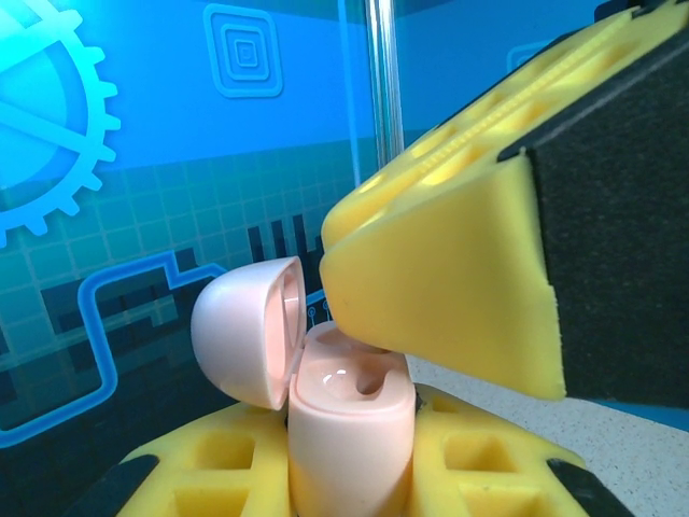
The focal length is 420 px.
larger camera distance the pink case at pixel (346,421) or pixel (222,150) - Pixel (222,150)
measured depth of pixel (37,242) - 43 centimetres
depth to pixel (117,16) - 46 centimetres
camera-to-pixel (171,101) distance - 51 centimetres
distance between pixel (163,285) and pixel (591,50) - 54 centimetres
pixel (163,285) vs pixel (591,50) closest - Pixel (591,50)
camera depth of pixel (548,429) - 57 centimetres
pixel (548,429) to the pink case at pixel (346,421) dist - 62 centimetres
